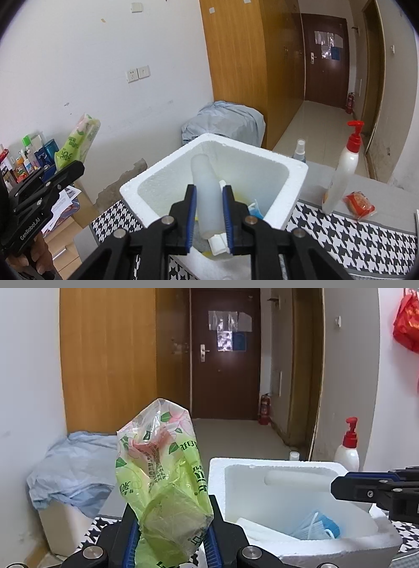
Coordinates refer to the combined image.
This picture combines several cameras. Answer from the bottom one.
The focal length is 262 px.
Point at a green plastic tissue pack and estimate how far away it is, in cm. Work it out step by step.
Location: (163, 479)
Edges: (121, 494), (204, 479)
Size in the image = √((204 − 121)² + (494 − 479)²) = 84 px
Real size ≈ 3.6 cm
Distance = focal length × real size ÷ size in the image = 262 × 3.6 ÷ 84 = 11.2 cm
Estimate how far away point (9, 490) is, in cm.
102.4
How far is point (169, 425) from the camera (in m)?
0.128
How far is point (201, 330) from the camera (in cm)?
361.9
